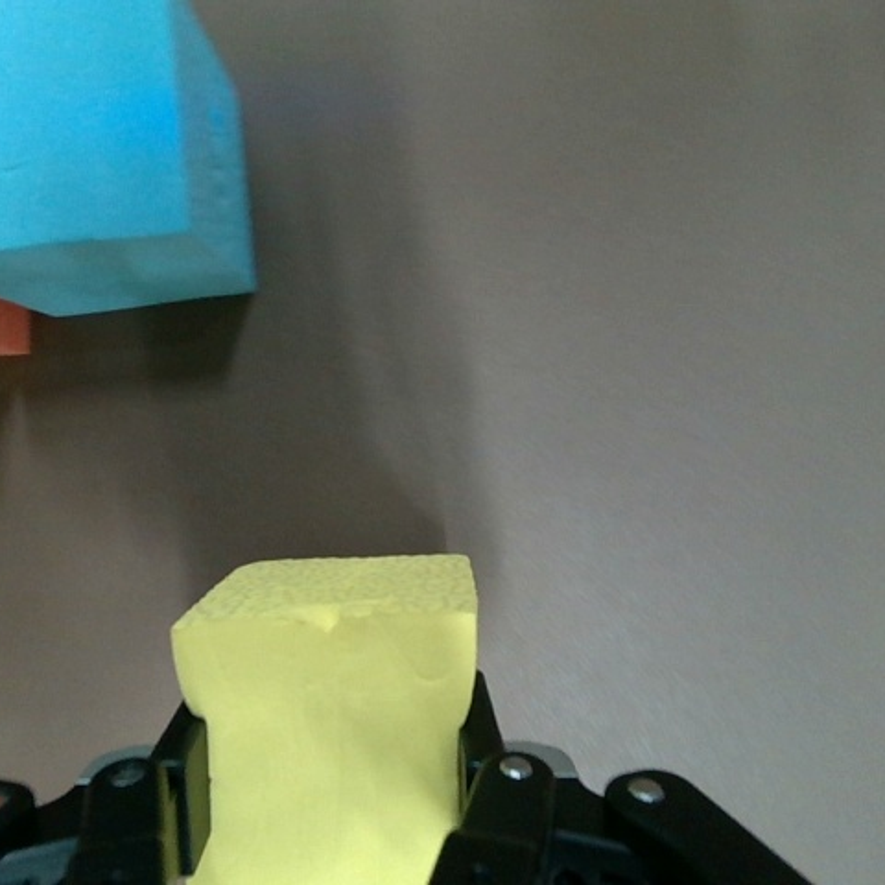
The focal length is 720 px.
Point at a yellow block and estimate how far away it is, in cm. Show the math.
Pixel: (329, 668)
Edges: (207, 719), (463, 719)
Apparent span = 463 - 207 = 256 px
Real span: about 4.9 cm
Distance = focal length * real span / apparent span = 720 * 4.9 / 256 = 13.8 cm
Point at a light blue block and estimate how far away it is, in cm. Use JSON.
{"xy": [70, 128], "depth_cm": 15.0}
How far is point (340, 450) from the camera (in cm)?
20.7
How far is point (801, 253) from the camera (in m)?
0.202
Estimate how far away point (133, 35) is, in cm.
15.0
